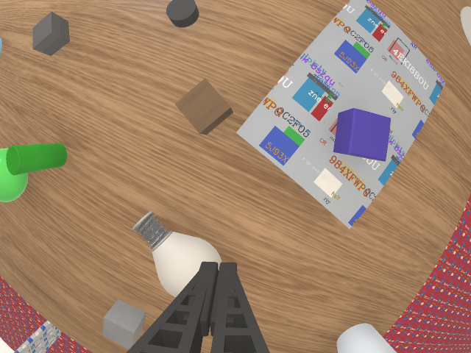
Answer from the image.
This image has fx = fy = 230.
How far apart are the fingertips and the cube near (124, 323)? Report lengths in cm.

19 centimetres

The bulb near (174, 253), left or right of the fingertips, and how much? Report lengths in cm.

4 centimetres to the left

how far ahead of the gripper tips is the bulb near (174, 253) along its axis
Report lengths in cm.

6 centimetres

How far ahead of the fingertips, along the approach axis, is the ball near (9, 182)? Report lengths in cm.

7 centimetres

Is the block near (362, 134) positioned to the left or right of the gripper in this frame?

right

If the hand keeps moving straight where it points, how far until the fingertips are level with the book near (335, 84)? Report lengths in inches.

3 inches

